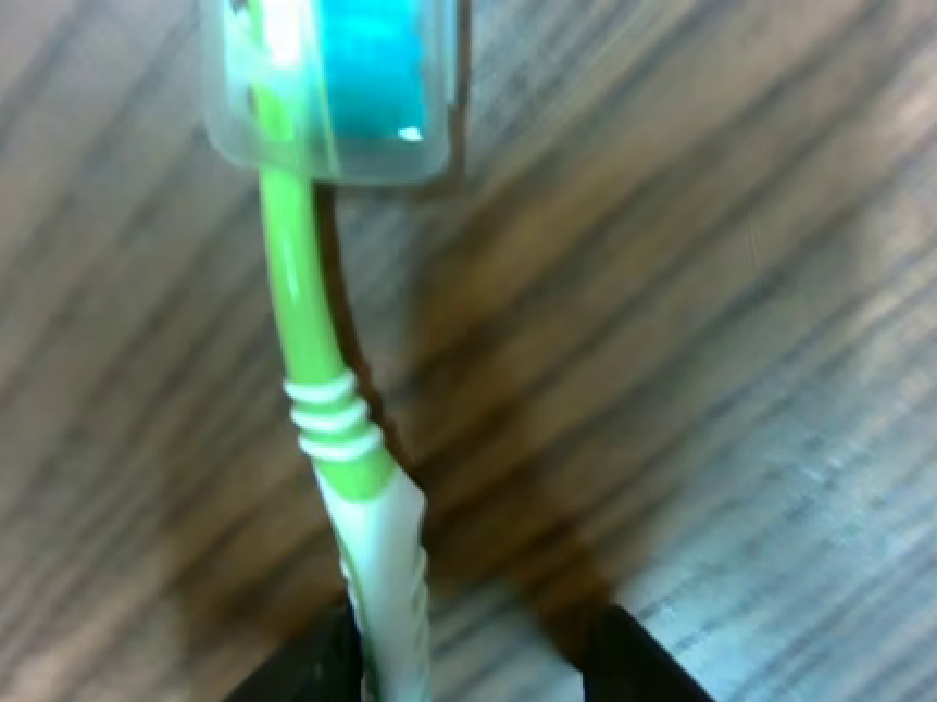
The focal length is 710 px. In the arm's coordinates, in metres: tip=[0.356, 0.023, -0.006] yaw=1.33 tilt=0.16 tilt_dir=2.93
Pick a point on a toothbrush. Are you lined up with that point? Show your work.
Toothbrush: pixel (329, 68)
Going straight down, the gripper lands at: (460, 631)
Gap right in the picture ≈ -0.014 m
Gap up in the picture ≈ 0.072 m
Picture right, in the arm's axes = (cos(yaw), sin(yaw)) = (cos(1.33), sin(1.33)) = (0.238, 0.971)
Picture up, in the arm's axes = (-sin(yaw), cos(yaw)) = (-0.971, 0.238)
Move = gap right · picture right + gap up · picture up = -0.014 · (0.238, 0.971) + 0.072 · (-0.971, 0.238) = (-0.073, 0.004) m
New position = tip + move = (0.356, 0.023) + (-0.073, 0.004) = (0.283, 0.027) m
Distance to move = √((-0.073)² + 0.004²) = 0.073 m
Lined up (within 0.02 m)? 0.073 ≥ 0.02, so no
